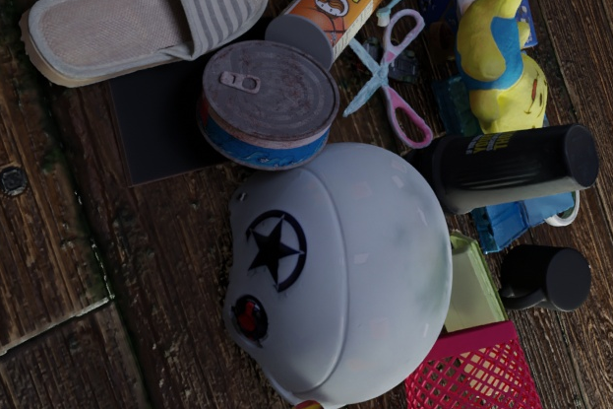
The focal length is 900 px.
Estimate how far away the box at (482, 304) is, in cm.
107.1
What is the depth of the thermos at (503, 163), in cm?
103.2
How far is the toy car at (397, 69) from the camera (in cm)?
106.4
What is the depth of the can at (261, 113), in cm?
85.8
